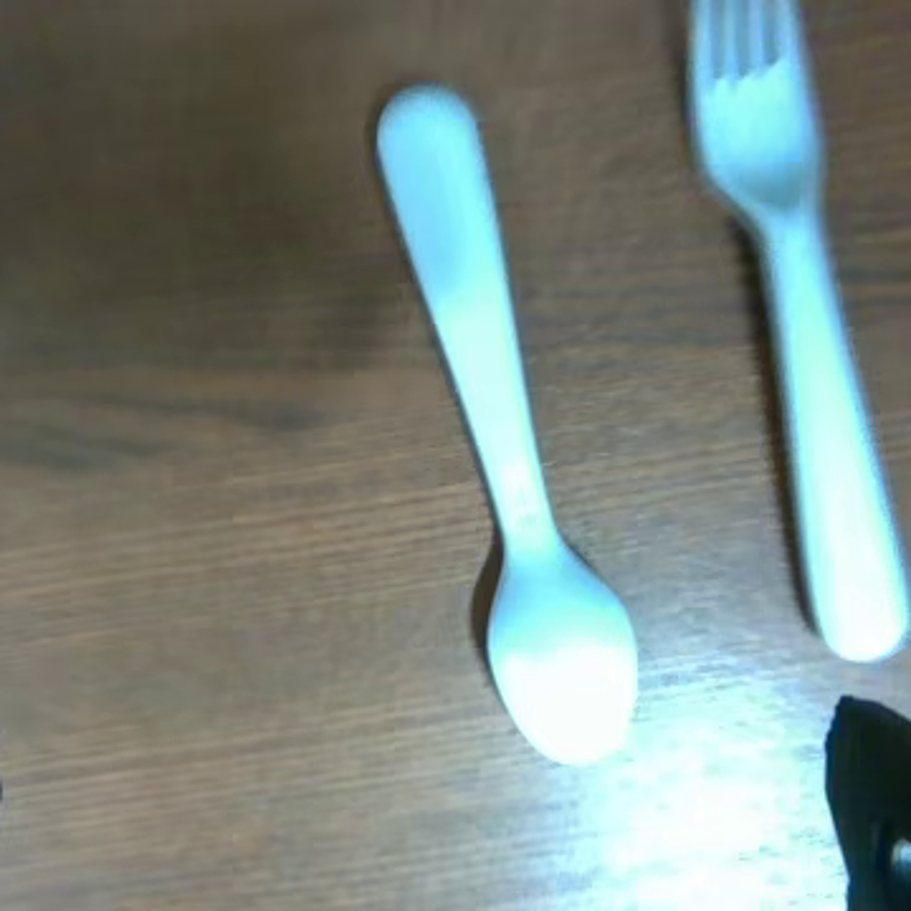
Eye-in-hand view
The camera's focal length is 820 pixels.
If I'm the end effector, what's the offset to the white fork from my fingertips?
(A) 82 mm to the left; 62 mm down; 124 mm forward
(B) 82 mm to the right; 62 mm down; 124 mm forward
(C) 82 mm to the left; 62 mm up; 124 mm forward
(D) 82 mm to the right; 62 mm up; 124 mm forward
Answer: D
Hey, is the white spoon at column 560, row 646 within 130 mm of your fingertips right now?
(A) Yes
(B) No
Answer: A
